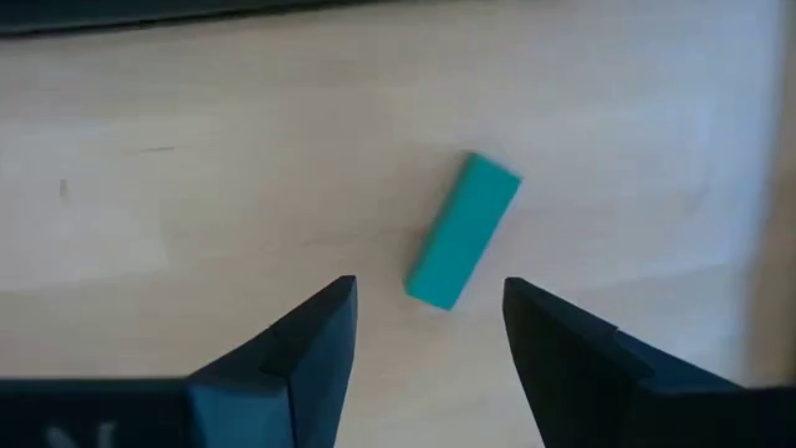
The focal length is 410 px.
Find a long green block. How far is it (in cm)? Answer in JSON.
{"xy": [479, 199], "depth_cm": 18.8}
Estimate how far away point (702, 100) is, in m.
0.20
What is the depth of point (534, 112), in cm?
19.1
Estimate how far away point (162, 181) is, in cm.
18.0
